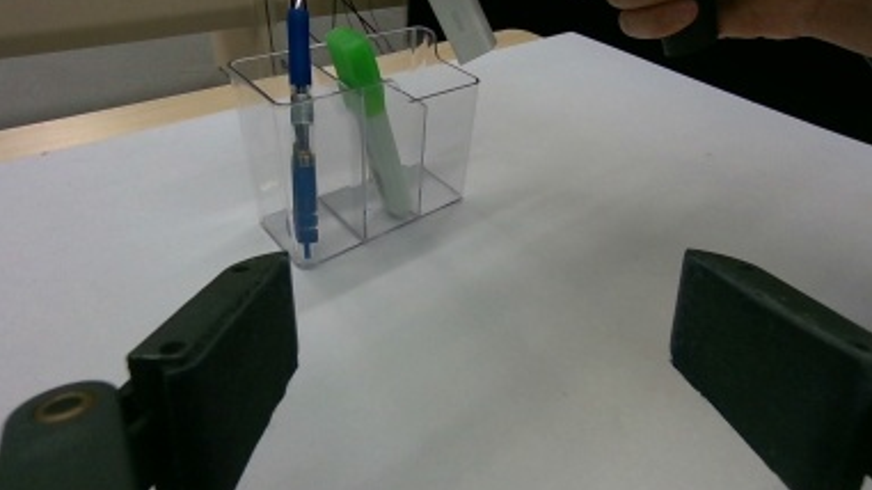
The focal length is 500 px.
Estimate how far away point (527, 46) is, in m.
0.61
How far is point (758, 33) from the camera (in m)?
0.22
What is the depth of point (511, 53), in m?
0.59
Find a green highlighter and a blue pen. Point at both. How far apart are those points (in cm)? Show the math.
Green highlighter: at (351, 46), depth ≈ 23.6 cm
Blue pen: at (298, 56), depth ≈ 26.1 cm
Difference in the image plane ≈ 3.3 cm
Depth difference = 26.1 − 23.6 = 2.5 cm
Straight-line distance = √(difference in the image plane² + depth difference²) = √(3.3² + 2.5²) = 4.1 cm
